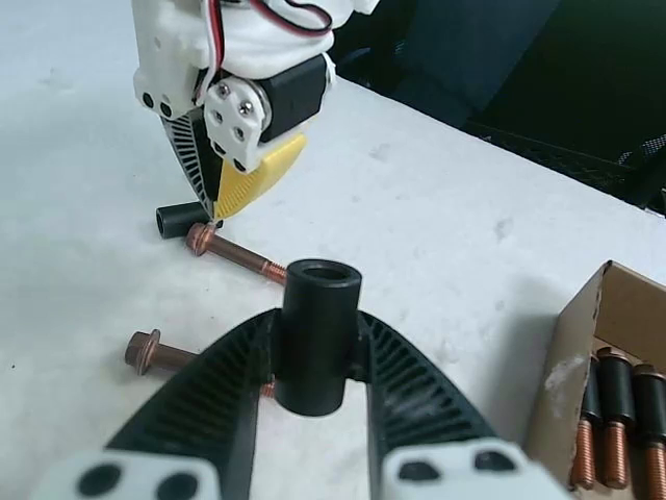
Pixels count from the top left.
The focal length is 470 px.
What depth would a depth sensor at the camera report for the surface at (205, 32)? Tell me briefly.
That's 14.4 cm.

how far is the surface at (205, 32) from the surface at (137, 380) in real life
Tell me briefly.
Close to 14.6 cm.

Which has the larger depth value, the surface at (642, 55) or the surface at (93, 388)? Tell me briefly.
The surface at (642, 55) is farther.

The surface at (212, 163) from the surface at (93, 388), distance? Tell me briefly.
My estimate is 10.8 cm.

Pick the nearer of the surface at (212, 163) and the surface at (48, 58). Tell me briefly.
The surface at (212, 163) is in front.

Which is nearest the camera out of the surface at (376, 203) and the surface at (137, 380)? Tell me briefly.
Pretty sure it's the surface at (137, 380).

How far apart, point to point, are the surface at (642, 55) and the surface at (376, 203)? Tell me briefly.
Somewhere around 27.0 cm.

